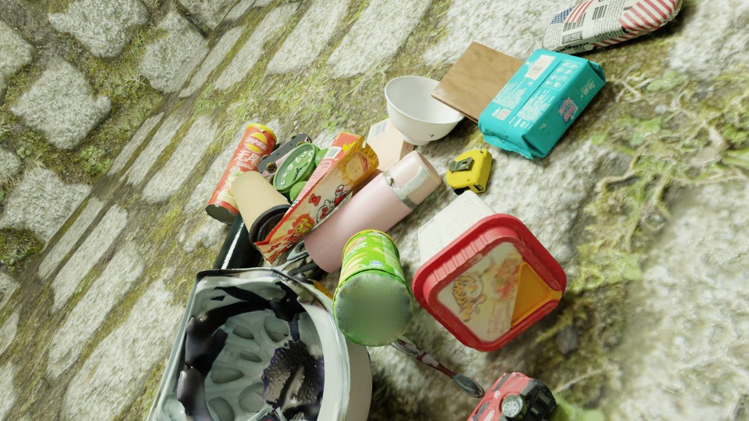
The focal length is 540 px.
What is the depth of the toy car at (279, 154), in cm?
106.6
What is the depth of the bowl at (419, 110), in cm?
76.2
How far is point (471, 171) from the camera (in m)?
0.65
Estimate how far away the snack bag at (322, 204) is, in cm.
74.2
